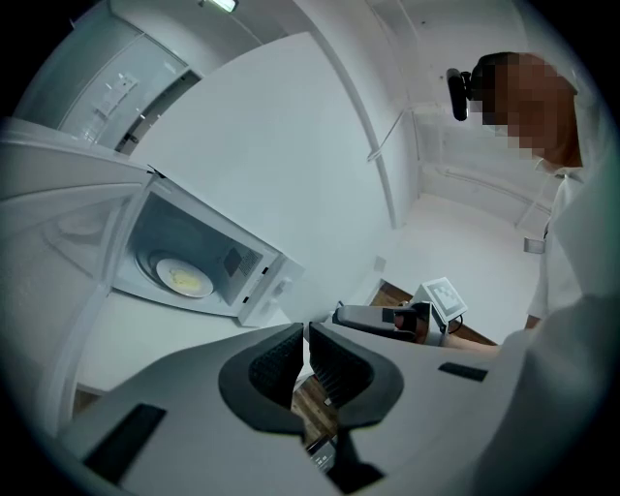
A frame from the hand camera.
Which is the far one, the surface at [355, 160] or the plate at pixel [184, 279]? the surface at [355, 160]
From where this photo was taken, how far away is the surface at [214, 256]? 51.1 centimeters
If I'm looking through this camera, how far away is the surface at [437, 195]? 182.3 centimeters
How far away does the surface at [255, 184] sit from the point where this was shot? 63.1 centimeters
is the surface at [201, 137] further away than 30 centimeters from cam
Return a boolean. true
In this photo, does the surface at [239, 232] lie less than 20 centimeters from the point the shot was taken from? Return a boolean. false
